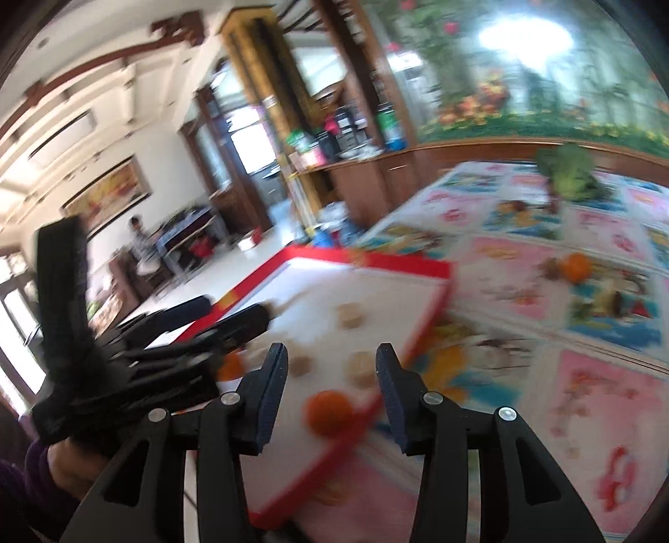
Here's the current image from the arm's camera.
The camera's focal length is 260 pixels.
From the lens, the spot at x=140, y=436 is about 5.1 cm away.
From the viewpoint of this photo, the spot at x=476, y=177 is 47.0 cm away.
The camera sees the spot at x=220, y=425 at a depth of 6.2 cm.
From where the picture was taken, the spot at x=380, y=247 is about 35.2 cm away.
The estimated depth of the spot at x=145, y=300 from the camera is 326.7 cm.
In terms of distance to the camera, between the spot at x=168, y=181 and the spot at x=441, y=112 the larger belongs to the spot at x=168, y=181.
A string stretched from the spot at x=441, y=112 to the spot at x=140, y=436 would measure 154.3 cm.
